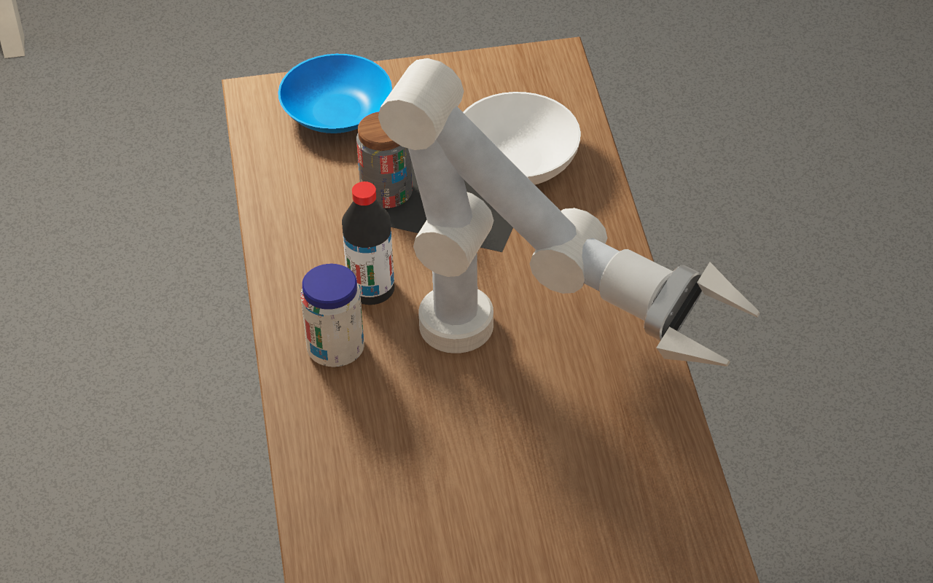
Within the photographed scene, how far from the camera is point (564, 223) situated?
93.70 inches

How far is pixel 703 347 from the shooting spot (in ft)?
7.560

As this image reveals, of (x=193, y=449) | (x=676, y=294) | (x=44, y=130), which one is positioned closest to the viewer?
(x=676, y=294)

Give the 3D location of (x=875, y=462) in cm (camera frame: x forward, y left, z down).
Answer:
(346.3, -73.1, 30.5)

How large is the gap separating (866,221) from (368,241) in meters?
1.701

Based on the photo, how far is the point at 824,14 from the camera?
433.2 cm

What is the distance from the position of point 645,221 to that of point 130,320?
1.036 m

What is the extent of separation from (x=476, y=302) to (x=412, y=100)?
0.357 metres

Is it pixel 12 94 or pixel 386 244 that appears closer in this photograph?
pixel 386 244

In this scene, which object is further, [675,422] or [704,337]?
[704,337]

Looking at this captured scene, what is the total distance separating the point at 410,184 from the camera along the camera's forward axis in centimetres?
265.6

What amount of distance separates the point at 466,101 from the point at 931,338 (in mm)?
1276

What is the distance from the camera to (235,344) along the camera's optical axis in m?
3.681

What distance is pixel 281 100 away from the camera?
9.059 ft

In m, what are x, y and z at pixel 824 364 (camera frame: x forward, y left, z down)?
(3.623, -0.668, 0.137)

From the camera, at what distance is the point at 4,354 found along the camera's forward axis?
3672 mm

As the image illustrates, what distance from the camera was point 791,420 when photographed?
3.532 metres
